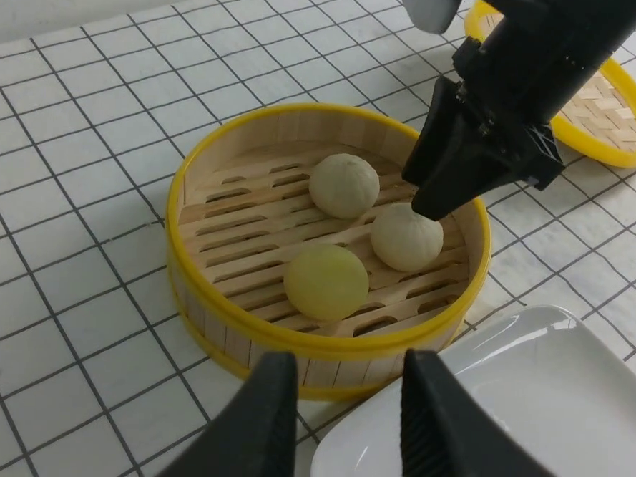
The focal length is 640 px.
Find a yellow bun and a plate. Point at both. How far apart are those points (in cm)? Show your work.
Yellow bun: at (326, 281), depth ≈ 41.3 cm
Plate: at (533, 364), depth ≈ 45.4 cm
Difference across the image ≈ 15.7 cm
Depth difference = 45.4 - 41.3 = 4.1 cm
Distance = √(difference across the image² + depth difference²) = √(15.7² + 4.1²) = 16.2 cm
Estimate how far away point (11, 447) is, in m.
0.380
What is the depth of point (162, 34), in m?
0.655
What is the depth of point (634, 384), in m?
0.444
